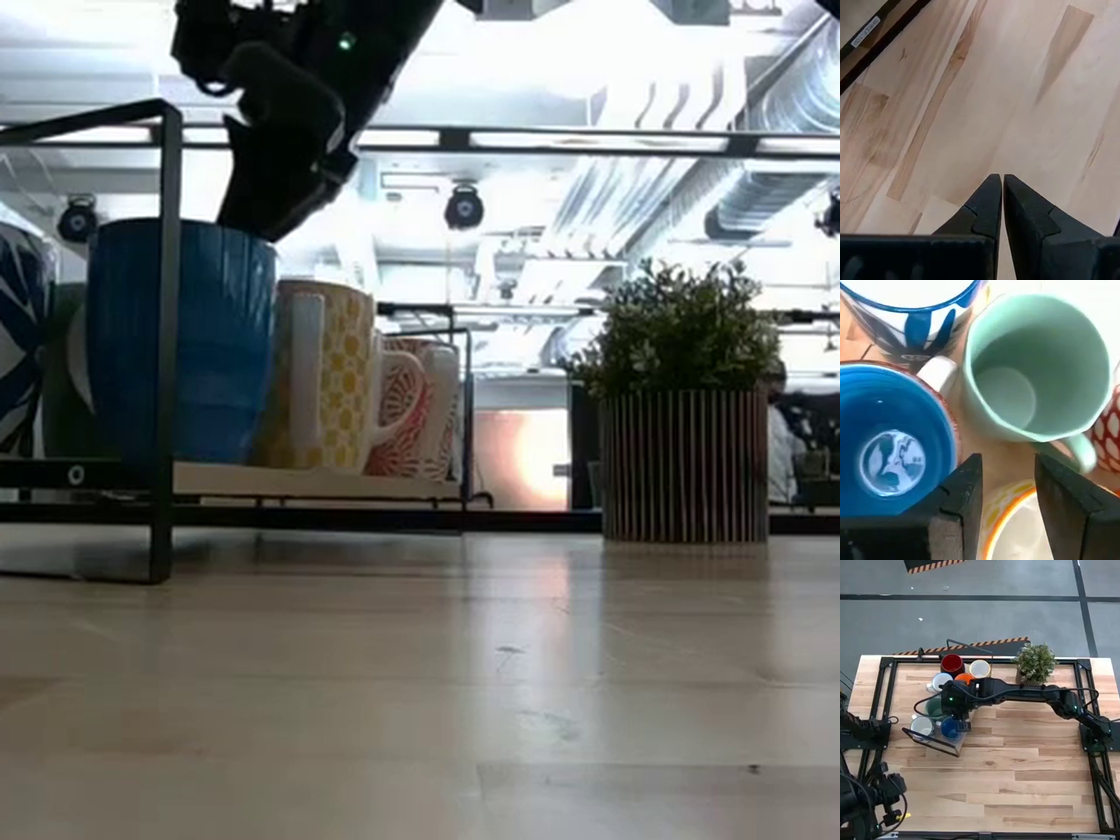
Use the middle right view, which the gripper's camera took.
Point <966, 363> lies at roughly 13 cm from the camera.
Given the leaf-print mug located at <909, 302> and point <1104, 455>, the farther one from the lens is point <1104, 455>.
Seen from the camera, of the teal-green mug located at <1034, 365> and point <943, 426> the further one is the teal-green mug located at <1034, 365>.
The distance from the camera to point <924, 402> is 13 cm.
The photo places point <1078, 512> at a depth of 7 cm.
